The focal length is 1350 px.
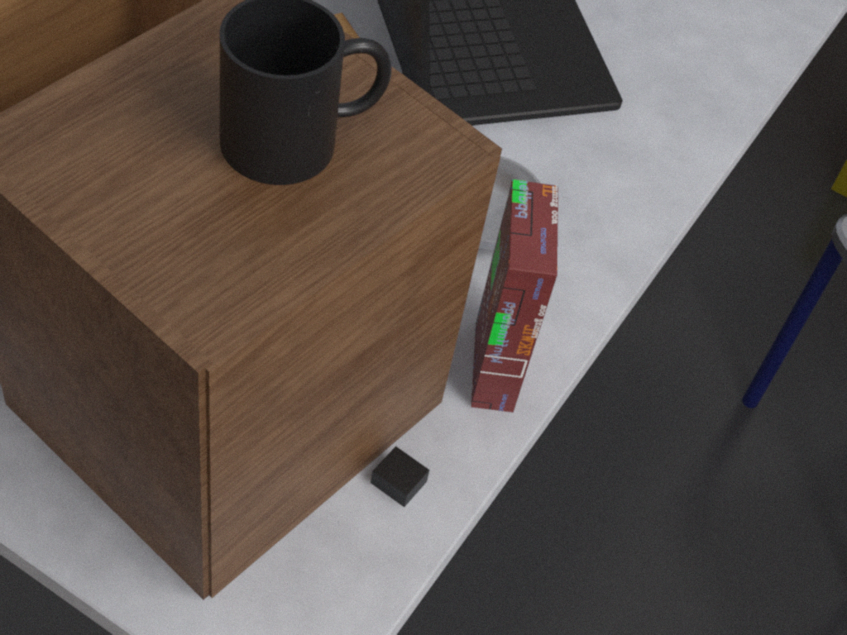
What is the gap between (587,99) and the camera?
1.43 metres

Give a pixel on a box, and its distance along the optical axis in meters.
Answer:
(515,294), 1.063 meters

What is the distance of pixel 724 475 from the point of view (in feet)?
7.30

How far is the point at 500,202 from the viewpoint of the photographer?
1339 millimetres

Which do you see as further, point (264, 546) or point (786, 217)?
point (786, 217)

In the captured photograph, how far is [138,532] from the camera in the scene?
42.40 inches

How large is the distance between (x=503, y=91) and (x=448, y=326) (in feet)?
1.39

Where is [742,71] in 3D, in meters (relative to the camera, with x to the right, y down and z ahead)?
(0.355, -0.274, 1.506)

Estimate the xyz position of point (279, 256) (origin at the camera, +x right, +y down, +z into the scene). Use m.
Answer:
(-0.092, -0.039, 0.866)

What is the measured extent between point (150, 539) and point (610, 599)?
1.15m

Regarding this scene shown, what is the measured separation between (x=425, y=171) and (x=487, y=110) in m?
0.50

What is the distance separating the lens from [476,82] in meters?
1.43

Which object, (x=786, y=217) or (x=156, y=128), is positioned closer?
(x=156, y=128)

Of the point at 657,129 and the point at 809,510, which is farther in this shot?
the point at 809,510

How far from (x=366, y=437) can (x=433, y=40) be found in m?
0.54

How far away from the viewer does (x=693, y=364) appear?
2354 millimetres

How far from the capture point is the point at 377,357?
1.01 metres

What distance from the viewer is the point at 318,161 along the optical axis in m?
0.90
